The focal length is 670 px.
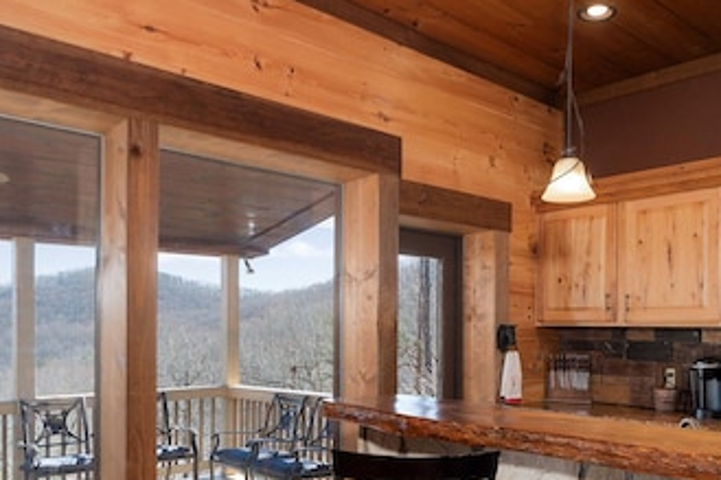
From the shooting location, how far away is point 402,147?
3.67 metres

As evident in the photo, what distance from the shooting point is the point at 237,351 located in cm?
354

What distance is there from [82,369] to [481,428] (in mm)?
1734

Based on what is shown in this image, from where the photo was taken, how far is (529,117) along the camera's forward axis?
14.6 feet

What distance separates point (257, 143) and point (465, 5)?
4.41 feet

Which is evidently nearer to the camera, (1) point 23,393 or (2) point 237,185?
(1) point 23,393

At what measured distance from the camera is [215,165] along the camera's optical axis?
327cm

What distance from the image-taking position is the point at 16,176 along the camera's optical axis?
267 cm

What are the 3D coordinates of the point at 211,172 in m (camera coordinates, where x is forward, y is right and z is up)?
(3.27, -0.69, 0.31)

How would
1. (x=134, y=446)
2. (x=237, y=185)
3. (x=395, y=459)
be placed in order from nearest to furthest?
(x=395, y=459)
(x=134, y=446)
(x=237, y=185)

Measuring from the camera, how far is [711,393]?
3490mm

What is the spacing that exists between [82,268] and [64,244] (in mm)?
113

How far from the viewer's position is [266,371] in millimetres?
3638

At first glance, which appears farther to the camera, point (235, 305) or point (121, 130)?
point (235, 305)

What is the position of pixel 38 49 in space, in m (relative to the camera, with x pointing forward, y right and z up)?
(2.53, -1.13, 0.66)

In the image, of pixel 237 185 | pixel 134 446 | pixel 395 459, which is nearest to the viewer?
pixel 395 459

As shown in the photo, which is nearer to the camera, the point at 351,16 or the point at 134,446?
the point at 134,446

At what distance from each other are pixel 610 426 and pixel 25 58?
229cm

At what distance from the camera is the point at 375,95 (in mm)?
3592

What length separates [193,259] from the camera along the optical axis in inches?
126

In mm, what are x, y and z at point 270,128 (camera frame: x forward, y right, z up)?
(3102, -392, 485)

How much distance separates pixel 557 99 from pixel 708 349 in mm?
1936

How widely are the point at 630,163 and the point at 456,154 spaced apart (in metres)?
1.25
